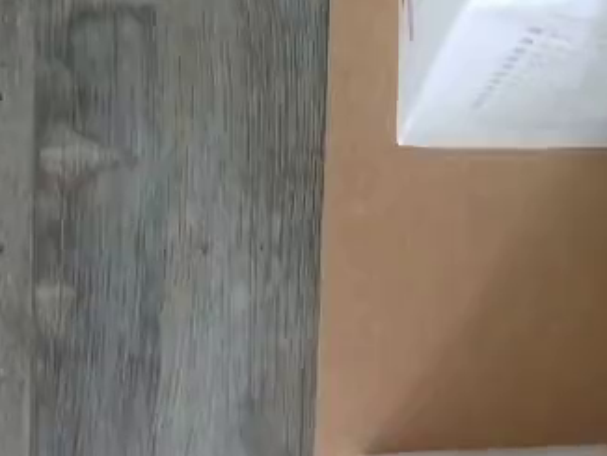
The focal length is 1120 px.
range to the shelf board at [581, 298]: 292 mm
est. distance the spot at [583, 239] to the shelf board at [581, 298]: 16 mm
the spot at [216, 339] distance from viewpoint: 364 mm
